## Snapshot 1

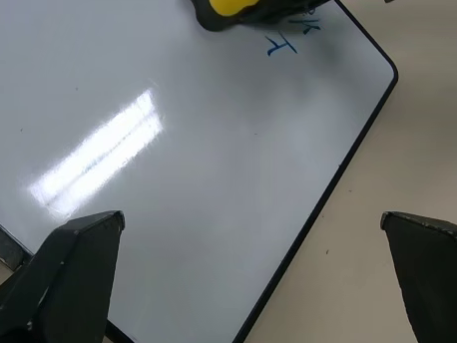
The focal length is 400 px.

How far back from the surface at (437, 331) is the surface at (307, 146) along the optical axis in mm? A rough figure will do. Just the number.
163
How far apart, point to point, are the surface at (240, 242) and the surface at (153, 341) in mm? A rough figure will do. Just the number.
62
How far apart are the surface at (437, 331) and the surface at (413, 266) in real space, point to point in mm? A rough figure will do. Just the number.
16
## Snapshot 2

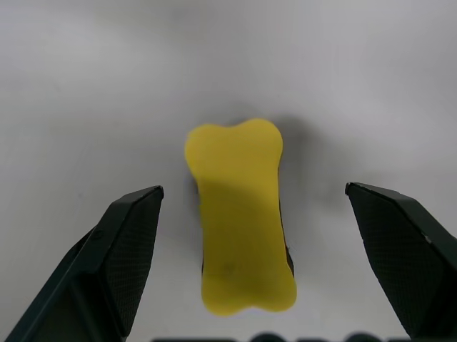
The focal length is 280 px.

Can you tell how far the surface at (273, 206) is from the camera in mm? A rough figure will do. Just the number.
106
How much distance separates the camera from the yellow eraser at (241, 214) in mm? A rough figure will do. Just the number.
105
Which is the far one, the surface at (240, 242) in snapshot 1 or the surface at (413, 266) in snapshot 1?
surface at (240, 242) in snapshot 1
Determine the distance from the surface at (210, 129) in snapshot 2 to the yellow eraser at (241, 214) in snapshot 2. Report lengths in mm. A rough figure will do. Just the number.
34
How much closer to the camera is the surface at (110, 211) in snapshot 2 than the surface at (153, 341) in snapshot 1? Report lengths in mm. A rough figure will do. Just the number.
85
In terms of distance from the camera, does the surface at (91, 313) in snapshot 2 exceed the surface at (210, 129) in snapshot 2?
nope
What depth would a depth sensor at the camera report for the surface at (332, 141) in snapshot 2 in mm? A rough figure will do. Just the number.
122
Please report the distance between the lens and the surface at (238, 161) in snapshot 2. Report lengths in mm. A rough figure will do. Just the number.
107
